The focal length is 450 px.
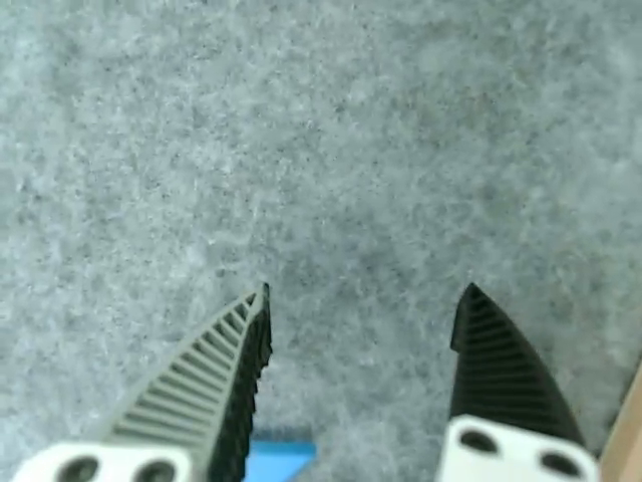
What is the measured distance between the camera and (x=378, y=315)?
145 millimetres

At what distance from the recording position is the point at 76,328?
142 millimetres

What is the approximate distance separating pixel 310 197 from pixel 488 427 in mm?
85

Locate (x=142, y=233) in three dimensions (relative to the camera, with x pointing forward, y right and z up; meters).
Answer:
(0.140, -0.054, 0.003)

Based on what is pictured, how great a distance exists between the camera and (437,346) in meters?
0.147

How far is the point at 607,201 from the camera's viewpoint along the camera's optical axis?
0.145m

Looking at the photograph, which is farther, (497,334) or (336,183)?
(336,183)

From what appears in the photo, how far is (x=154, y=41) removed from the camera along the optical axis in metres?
0.135

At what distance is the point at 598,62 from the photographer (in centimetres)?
14.1

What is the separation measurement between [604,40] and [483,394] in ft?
0.398

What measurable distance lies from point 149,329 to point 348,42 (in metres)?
0.108

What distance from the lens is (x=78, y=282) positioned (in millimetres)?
141

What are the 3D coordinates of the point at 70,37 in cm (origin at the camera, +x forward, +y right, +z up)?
(13.5, -7.4, 6.1)

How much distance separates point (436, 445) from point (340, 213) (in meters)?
0.083

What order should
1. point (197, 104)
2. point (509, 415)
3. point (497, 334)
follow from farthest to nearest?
point (197, 104), point (497, 334), point (509, 415)

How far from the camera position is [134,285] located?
0.141 m

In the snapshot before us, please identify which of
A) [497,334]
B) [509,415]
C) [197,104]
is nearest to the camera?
[509,415]

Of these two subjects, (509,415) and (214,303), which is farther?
(214,303)

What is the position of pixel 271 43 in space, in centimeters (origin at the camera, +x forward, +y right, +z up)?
(13.6, -1.4, 6.0)

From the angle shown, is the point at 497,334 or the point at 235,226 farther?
the point at 235,226

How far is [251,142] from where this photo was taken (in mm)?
138

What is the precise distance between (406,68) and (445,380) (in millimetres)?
99
